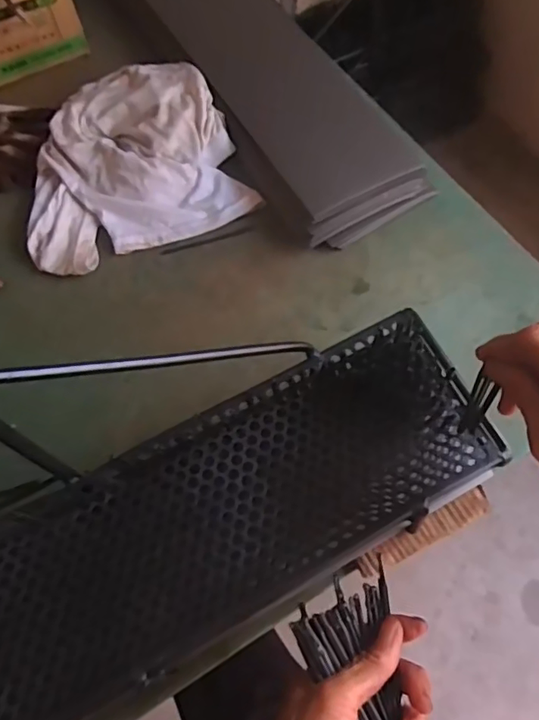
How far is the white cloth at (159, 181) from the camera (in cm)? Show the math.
Opposite edges: (28, 217), (234, 146)
Actual span ≈ 24.8 cm
Span in the image = sqrt((234 - 28)^2 + (217 - 146)^2) = 218 px
Focal length ≈ 560 px
Depth = focal length * actual span / span in the image = 560 * 24.8 / 218 = 63.7 cm
